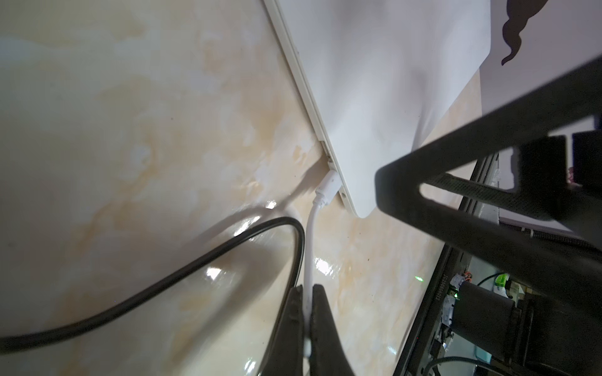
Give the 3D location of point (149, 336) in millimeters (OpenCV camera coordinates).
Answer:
(-54, 51, 74)

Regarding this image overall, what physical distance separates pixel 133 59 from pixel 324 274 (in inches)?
5.08

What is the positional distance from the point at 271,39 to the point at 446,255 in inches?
12.81

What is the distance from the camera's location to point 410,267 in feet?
0.72

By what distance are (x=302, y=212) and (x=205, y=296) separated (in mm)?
56

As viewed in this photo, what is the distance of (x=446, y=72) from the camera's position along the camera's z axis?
0.19m

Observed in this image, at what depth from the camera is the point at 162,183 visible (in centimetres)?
7.1

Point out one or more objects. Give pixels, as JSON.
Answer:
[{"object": "charger cable", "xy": [309, 248]}]

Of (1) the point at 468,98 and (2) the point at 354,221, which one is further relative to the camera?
(1) the point at 468,98

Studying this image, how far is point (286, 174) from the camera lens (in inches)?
4.08

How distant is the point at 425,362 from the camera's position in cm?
24.9

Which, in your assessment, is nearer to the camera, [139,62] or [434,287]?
[139,62]

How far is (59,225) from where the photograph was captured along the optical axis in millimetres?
57

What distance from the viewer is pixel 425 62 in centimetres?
16.3

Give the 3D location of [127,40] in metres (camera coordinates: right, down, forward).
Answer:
(-0.051, -0.039, 0.062)

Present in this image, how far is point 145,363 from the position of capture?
0.07 m

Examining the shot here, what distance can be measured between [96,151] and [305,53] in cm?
8.2

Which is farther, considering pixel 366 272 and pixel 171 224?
pixel 366 272
